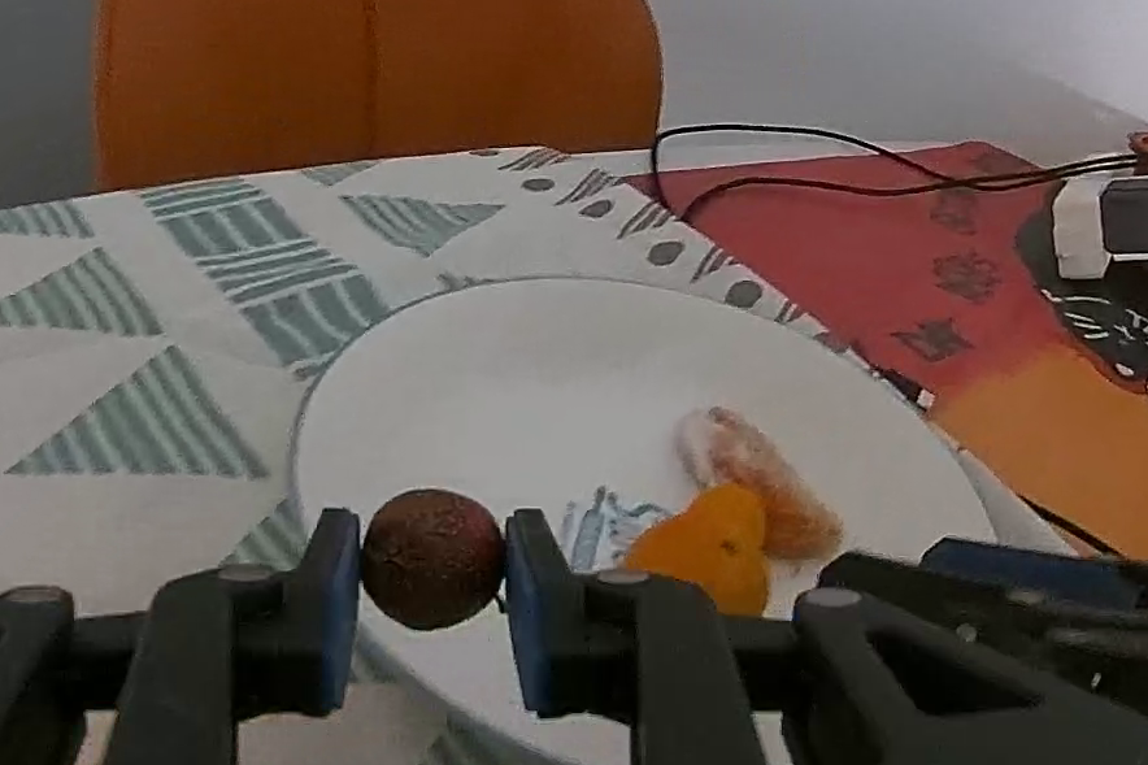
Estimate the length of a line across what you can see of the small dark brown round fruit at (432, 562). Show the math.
Real size ≈ 2.1 cm
Opposite edges: (432, 489), (432, 630)
Apparent size = 630 - 489 = 141 px
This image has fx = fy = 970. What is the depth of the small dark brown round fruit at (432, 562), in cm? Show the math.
Depth = focal length · real size / apparent size = 970 · 2.1 / 141 = 14.4 cm
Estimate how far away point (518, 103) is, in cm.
79.1
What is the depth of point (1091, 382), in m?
0.422
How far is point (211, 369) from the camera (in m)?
0.327
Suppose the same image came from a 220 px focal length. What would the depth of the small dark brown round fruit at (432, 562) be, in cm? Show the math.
Depth = focal length · real size / apparent size = 220 · 2.1 / 141 = 3.3 cm
